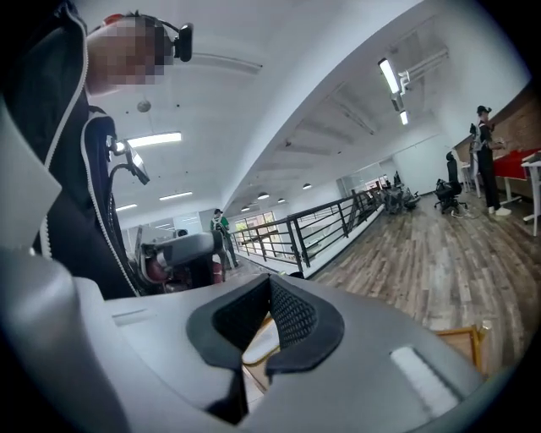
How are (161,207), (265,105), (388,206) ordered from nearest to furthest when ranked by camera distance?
(265,105)
(388,206)
(161,207)

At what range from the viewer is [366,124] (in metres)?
3.595

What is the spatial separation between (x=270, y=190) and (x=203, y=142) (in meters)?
3.973

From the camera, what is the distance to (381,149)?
412.2 centimetres

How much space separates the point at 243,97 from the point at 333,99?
2229 millimetres

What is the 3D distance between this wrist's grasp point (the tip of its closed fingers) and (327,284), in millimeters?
1812

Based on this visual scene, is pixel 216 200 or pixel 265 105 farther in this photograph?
pixel 216 200

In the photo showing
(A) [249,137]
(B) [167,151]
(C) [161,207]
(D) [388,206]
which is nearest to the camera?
(A) [249,137]

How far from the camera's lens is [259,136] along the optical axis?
1.968 meters

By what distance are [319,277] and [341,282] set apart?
14.62 inches

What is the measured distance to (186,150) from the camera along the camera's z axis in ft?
10.057

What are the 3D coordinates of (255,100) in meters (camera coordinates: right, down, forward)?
(-0.261, -1.949, 1.829)

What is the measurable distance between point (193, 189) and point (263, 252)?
422.4 centimetres

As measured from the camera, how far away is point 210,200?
209.35 inches

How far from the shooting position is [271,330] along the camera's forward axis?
0.353 meters

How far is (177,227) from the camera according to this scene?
15.096ft

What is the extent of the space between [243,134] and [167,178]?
11.909ft

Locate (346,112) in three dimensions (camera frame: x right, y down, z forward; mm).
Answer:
(2255, -2948, 2914)

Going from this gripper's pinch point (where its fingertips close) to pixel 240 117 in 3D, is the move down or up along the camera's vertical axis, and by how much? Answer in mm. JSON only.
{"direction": "up", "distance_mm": 2084}

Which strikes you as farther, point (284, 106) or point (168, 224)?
point (168, 224)

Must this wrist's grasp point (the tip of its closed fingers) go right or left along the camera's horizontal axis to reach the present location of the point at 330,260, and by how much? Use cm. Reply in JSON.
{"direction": "right", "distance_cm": 107.6}

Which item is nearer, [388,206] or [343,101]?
[343,101]

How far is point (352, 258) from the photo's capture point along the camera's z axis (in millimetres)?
1864

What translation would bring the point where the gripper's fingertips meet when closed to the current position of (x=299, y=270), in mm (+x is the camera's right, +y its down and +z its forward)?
(459, 870, 1748)

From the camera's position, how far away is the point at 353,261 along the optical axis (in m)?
1.749

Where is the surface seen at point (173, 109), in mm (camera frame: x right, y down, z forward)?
(-1884, -1974, 1726)

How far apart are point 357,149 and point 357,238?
4.818 meters
